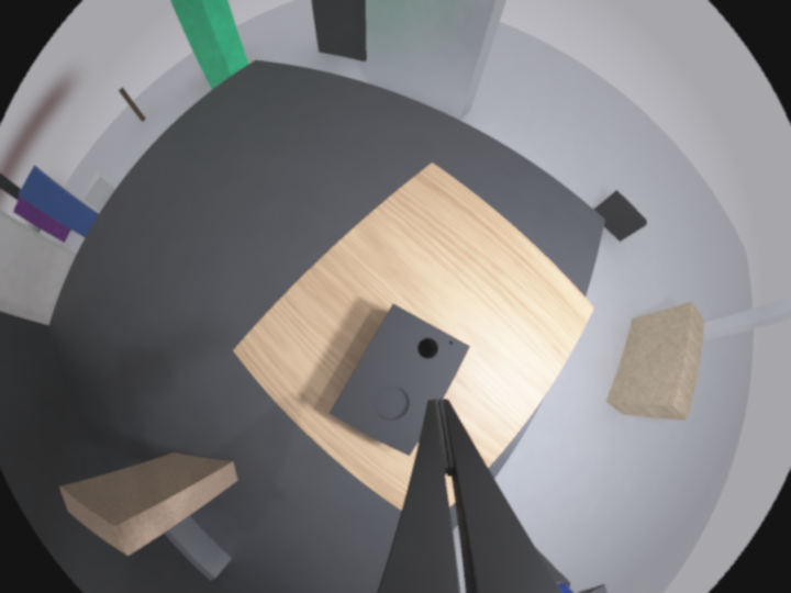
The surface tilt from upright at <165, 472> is 0 degrees.
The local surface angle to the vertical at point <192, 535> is 0 degrees.
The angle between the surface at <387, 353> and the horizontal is 0 degrees.
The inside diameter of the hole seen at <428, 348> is 2.4 centimetres.
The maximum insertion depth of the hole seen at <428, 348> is 4.0 centimetres.
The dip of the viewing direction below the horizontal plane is 76 degrees.
